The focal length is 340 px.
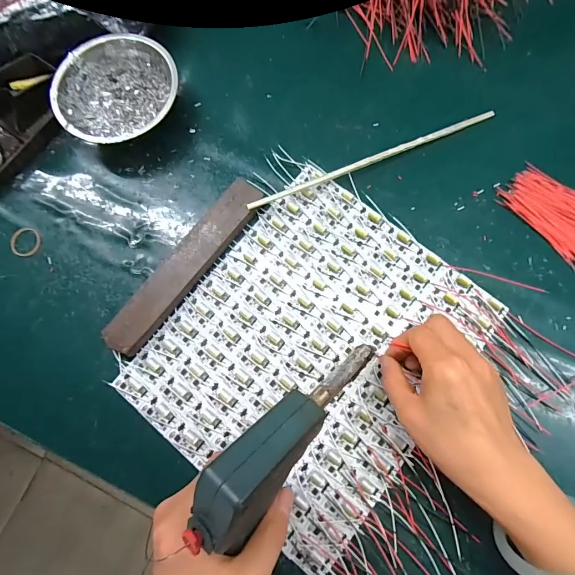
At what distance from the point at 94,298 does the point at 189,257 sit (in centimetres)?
10.8

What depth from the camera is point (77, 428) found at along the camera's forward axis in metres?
0.32

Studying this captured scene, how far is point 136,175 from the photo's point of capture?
14.51 inches

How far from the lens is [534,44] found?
15.00 inches

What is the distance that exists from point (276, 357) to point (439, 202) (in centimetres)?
22.7

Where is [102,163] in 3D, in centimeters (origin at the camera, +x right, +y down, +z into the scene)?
(-20.4, -13.7, 37.9)

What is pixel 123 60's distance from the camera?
37.7cm

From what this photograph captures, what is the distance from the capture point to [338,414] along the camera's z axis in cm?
30.7

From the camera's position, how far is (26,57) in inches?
14.23

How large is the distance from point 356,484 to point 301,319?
0.15 meters

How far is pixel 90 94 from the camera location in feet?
1.24

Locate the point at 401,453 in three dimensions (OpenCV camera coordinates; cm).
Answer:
(9.7, 14.1, 29.3)

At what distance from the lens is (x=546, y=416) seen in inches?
11.92

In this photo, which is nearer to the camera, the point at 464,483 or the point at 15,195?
the point at 464,483

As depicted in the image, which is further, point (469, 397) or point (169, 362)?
point (169, 362)

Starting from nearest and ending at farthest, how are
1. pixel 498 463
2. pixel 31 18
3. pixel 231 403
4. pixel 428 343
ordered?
pixel 498 463 → pixel 428 343 → pixel 231 403 → pixel 31 18

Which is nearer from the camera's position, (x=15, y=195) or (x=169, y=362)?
(x=169, y=362)

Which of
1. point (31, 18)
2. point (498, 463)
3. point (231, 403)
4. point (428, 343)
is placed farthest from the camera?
point (31, 18)

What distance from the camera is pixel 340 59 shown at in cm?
38.7

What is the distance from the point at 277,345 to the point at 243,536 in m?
0.15

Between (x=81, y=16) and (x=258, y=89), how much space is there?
7.65 inches

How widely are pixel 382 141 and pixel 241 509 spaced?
352 mm

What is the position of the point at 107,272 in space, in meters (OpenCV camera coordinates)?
(-0.182, -0.015, 0.347)
